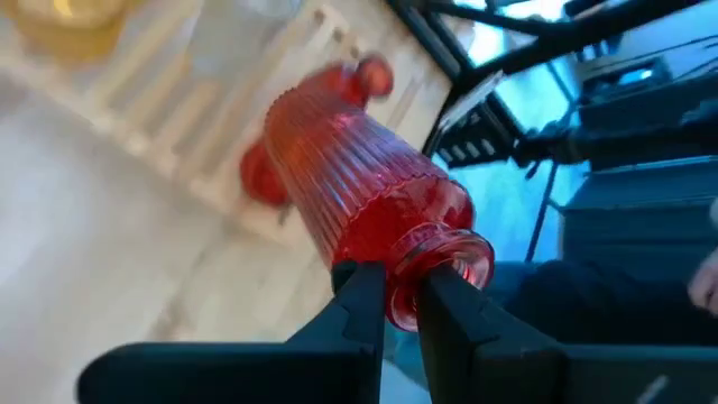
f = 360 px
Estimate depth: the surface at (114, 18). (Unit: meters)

about 0.220 meters

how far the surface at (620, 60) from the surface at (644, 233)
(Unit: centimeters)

about 169.3 centimeters

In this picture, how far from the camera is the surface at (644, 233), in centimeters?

about 233.3 centimeters

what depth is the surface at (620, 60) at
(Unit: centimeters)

about 311.3 centimeters

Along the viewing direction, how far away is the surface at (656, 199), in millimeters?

about 2376 millimeters

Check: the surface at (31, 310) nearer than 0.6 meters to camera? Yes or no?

yes

